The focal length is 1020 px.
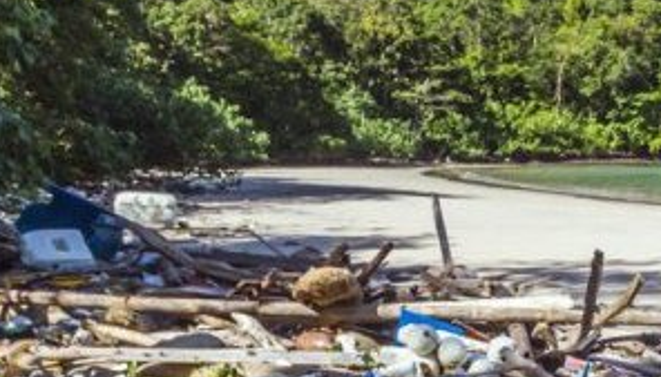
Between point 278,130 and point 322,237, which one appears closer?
point 322,237

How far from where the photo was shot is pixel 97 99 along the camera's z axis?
1942 centimetres

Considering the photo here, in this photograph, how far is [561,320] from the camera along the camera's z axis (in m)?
7.08

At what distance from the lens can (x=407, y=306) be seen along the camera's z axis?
7.32m

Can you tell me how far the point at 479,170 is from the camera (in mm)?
56516

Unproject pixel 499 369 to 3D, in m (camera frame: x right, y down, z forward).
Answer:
(1.00, 1.07, 5.98)

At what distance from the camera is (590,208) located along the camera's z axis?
24.4 metres

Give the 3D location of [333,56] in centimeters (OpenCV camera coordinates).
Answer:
(25, -793, 6111)

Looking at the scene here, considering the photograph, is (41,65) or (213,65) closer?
(41,65)

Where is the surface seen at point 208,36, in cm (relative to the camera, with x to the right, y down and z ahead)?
(-496, -625, 4215)

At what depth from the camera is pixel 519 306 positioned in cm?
721

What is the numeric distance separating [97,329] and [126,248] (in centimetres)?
324

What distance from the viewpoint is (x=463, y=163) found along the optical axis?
6433cm

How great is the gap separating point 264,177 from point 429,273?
30.7m

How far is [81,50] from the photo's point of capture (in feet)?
57.5

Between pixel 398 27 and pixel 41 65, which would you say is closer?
pixel 41 65

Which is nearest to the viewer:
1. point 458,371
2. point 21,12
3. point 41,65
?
point 458,371

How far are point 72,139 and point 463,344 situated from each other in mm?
10720

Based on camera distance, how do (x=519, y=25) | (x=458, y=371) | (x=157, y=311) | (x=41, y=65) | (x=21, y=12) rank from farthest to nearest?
(x=519, y=25), (x=41, y=65), (x=21, y=12), (x=157, y=311), (x=458, y=371)

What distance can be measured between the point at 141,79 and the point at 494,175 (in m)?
30.4

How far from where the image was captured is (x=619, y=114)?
7480 centimetres

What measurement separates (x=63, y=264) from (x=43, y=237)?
45cm

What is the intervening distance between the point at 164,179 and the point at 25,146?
733 inches
